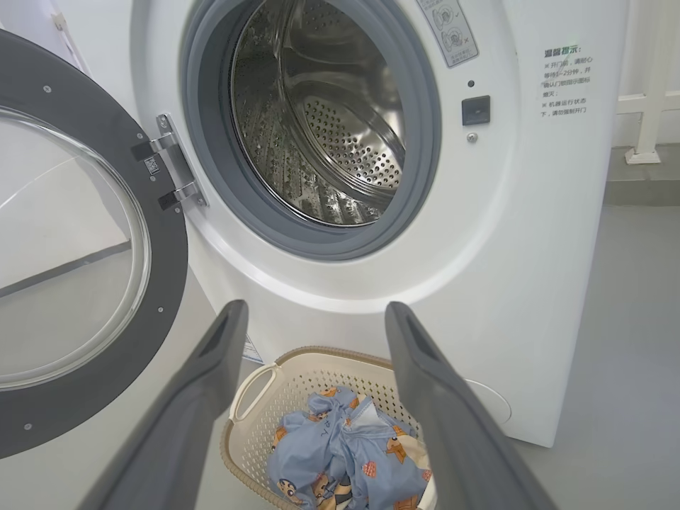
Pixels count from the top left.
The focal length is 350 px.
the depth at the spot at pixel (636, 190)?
approx. 90.9cm
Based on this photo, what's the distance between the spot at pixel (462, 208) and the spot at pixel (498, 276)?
approx. 7.6cm
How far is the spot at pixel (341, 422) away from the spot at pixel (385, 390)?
approx. 9.8cm
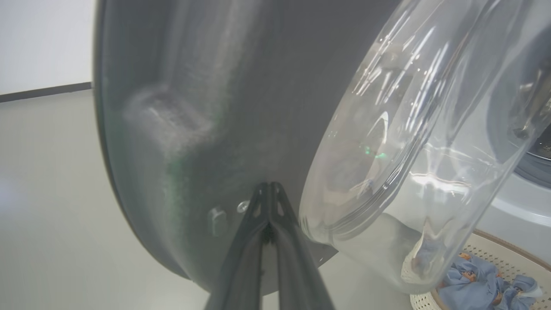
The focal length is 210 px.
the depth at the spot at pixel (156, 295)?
approx. 50.7cm
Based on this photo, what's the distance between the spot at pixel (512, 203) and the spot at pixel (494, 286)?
approx. 18.3cm
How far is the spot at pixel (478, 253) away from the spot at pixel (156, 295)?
approx. 75.2cm
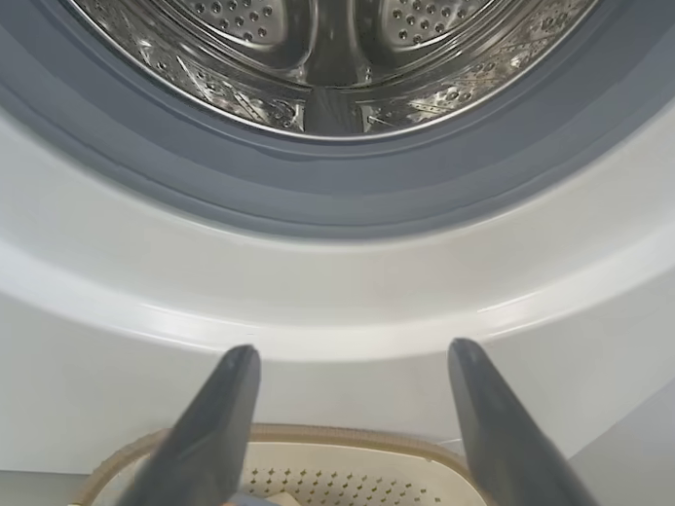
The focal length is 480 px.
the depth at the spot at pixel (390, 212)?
approx. 23.1cm
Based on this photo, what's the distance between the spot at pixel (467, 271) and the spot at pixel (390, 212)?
approx. 5.9cm
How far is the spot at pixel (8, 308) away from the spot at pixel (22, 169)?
approx. 7.9cm
